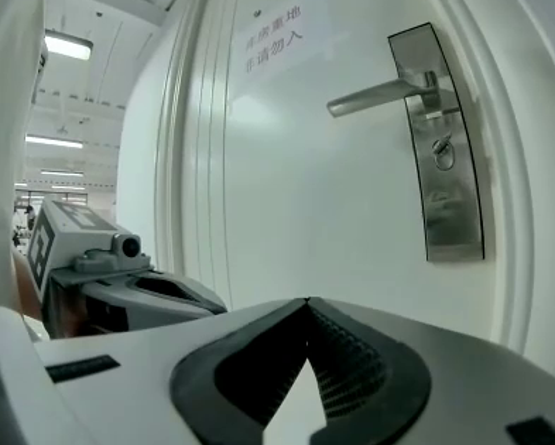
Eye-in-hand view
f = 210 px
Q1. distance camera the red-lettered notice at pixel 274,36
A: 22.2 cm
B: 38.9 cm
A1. B

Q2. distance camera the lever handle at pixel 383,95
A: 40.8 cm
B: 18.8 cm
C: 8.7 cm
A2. B

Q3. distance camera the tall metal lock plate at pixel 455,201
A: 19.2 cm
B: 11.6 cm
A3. A

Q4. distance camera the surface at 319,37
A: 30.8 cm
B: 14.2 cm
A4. A

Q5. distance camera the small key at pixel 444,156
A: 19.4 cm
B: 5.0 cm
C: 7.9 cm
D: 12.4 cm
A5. A

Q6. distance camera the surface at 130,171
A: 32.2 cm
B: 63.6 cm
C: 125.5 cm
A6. C

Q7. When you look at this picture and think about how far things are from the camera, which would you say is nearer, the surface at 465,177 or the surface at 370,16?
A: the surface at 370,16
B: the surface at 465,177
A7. B

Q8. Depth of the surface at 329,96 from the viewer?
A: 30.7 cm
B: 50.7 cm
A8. A

